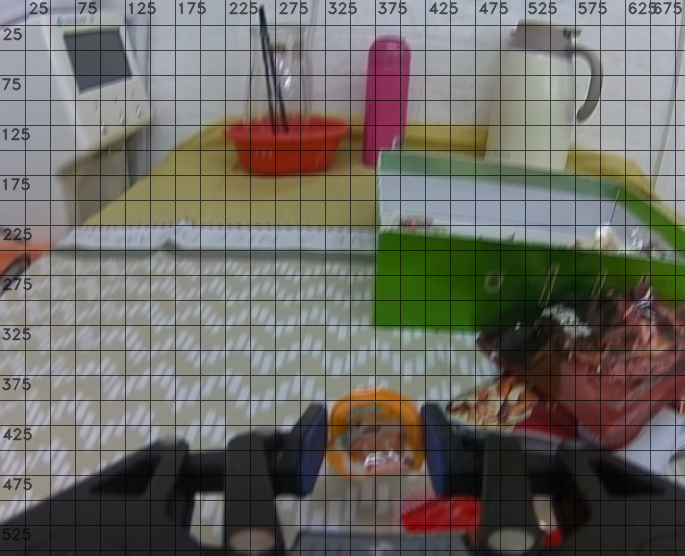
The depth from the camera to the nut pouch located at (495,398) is 207 mm.
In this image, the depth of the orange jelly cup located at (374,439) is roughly 136 mm.
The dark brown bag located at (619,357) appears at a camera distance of 172 mm.
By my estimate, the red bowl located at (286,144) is 549 mm from the camera.
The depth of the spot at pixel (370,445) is 136 mm.
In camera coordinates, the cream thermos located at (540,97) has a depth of 553 mm.
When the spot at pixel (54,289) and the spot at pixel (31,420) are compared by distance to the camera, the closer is the spot at pixel (31,420).
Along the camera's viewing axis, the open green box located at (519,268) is 255 mm out.
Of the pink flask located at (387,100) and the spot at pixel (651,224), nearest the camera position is the spot at pixel (651,224).
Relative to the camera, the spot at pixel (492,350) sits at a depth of 260 mm.
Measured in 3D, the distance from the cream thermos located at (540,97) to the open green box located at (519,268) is 430 mm.
